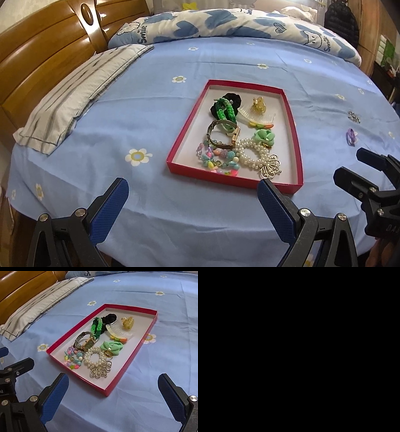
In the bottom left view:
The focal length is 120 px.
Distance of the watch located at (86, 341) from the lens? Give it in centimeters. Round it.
29 cm
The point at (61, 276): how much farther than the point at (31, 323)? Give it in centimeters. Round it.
44 cm
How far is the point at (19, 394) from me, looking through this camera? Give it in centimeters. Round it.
26 cm
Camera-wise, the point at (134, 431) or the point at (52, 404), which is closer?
the point at (52, 404)
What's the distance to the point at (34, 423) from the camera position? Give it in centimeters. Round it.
5 cm
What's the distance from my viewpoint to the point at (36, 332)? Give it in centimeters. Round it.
47 cm
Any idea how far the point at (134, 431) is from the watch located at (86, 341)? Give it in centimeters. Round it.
22 cm
